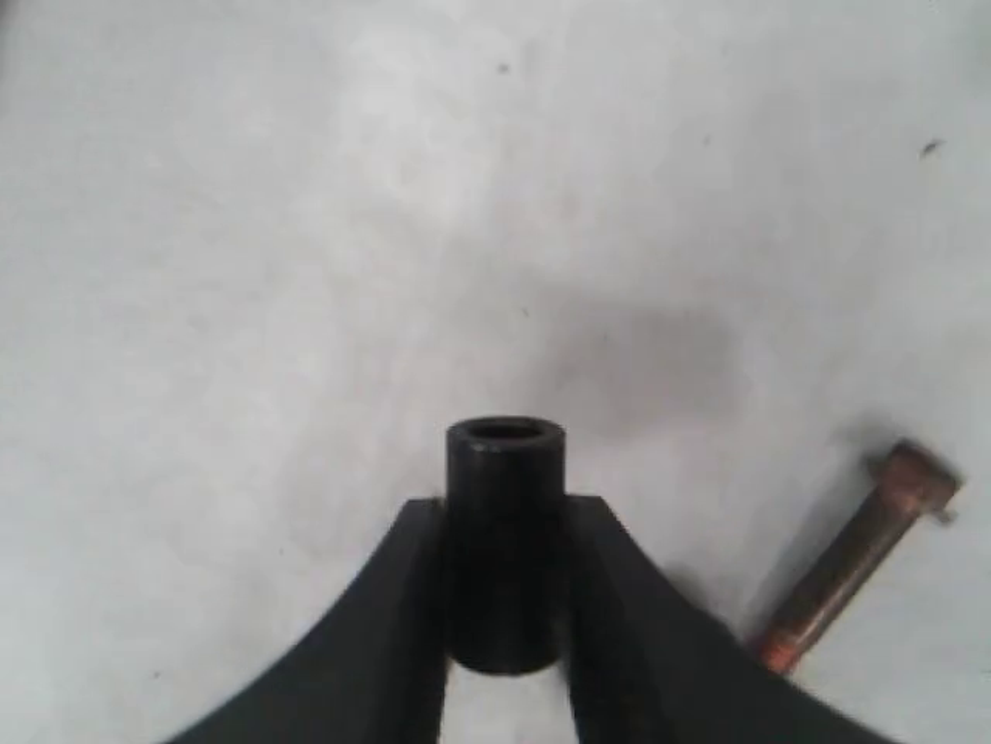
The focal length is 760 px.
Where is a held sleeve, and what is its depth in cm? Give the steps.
Position in the image: (508, 543)
Edge pixels: (505, 417), (505, 675)
Apparent size = 675 - 417 = 258 px
Actual size ≈ 3.8 cm
Depth = focal length · actual size / apparent size = 760 · 3.8 / 258 = 11.2 cm
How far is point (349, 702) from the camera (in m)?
0.067
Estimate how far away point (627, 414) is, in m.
0.207
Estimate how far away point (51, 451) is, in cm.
19.6
